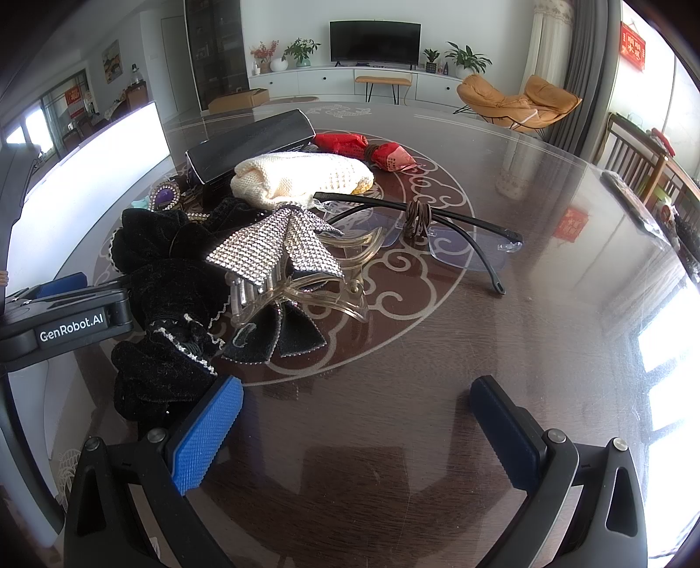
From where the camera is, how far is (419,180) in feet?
0.738

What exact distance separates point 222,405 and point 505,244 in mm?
201

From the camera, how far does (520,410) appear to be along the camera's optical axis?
0.076 metres

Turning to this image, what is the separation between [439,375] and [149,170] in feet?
1.467

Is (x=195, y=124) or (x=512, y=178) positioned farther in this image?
(x=195, y=124)

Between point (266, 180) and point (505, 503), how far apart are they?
21.9 cm

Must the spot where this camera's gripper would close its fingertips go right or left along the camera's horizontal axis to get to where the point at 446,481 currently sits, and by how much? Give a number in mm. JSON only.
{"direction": "right", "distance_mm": 38}

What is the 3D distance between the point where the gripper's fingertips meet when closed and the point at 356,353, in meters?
0.012

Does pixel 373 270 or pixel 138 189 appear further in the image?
pixel 138 189

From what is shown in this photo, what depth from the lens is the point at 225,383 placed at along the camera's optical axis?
0.310 feet

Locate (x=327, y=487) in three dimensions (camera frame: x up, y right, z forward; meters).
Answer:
(-0.076, -0.010, 0.091)

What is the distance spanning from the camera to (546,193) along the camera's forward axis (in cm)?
23.3

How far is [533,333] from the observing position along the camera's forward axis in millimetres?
131

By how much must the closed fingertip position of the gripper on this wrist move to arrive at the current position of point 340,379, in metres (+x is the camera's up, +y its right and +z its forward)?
(0.001, -0.007, -0.010)

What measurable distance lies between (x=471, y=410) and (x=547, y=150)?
49.0 cm

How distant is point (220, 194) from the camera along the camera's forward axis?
19.5cm

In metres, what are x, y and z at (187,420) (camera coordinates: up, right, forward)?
(-0.038, -0.053, 0.069)

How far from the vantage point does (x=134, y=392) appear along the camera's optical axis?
3.06 inches

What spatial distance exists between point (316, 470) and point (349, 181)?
18.5cm

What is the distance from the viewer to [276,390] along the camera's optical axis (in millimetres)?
116

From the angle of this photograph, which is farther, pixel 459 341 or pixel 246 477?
pixel 459 341

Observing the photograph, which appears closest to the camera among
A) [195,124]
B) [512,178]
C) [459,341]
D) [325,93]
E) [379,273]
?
[459,341]

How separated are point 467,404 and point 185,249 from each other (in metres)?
0.165

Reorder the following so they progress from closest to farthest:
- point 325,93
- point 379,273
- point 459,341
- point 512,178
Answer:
point 459,341, point 379,273, point 512,178, point 325,93

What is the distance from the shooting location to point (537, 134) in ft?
4.887

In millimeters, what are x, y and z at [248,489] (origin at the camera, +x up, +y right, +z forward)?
(-80, -44, 88)

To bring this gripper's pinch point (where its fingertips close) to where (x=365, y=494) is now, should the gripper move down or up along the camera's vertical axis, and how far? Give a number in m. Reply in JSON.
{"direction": "down", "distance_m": 0.042}
